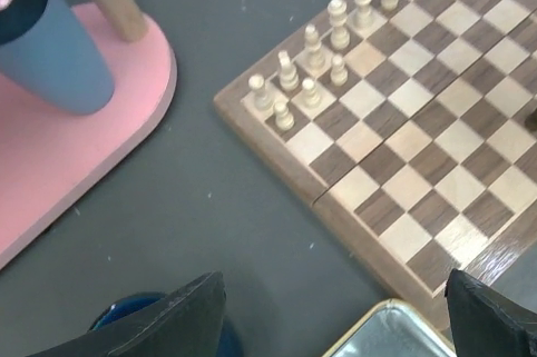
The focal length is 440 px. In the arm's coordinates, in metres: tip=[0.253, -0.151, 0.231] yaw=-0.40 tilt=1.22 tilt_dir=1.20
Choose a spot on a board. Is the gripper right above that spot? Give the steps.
Board: at (416, 159)
Spot straight below the gripper: (357, 342)
Offset right in the image: about 0.053 m
Offset up in the image: about 0.145 m
Image right, in the arm's axes = (cos(yaw), sin(yaw)) = (cos(-0.40), sin(-0.40)) = (0.921, -0.389)
Image up, in the arm's axes = (-sin(yaw), cos(yaw)) = (0.389, 0.921)
Move = offset right * image right + offset up * image up = 0.053 * (0.921, -0.389) + 0.145 * (0.389, 0.921) = (0.105, 0.113) m
Target = tip + move = (0.253, -0.151) + (0.105, 0.113) = (0.358, -0.038) m
Distance to move = sqrt(0.105^2 + 0.113^2) = 0.154 m
Lined up (within 0.02 m)? 0.154 >= 0.02, so no
